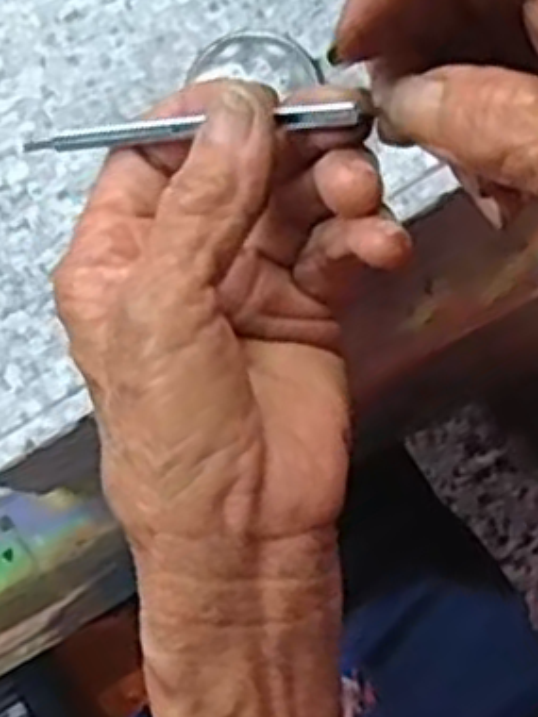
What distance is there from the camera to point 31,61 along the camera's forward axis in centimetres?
34.5

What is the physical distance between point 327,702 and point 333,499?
50mm

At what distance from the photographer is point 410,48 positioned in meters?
0.240

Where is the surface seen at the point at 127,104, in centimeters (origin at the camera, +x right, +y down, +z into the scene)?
(-4.1, -7.4, 34.1)

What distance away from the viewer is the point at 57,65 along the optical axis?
34.4 centimetres

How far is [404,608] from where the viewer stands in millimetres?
458

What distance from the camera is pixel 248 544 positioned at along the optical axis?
0.246m

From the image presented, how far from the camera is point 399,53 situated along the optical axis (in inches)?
9.47

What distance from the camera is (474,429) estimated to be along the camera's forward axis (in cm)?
93.3

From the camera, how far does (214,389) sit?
0.241 m

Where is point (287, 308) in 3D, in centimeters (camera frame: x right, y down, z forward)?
(0.5, -1.2, 27.7)

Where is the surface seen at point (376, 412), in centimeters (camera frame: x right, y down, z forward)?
(5.1, 2.5, 52.8)

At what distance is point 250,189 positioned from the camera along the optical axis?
0.823ft

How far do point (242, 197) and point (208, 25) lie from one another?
0.113 metres
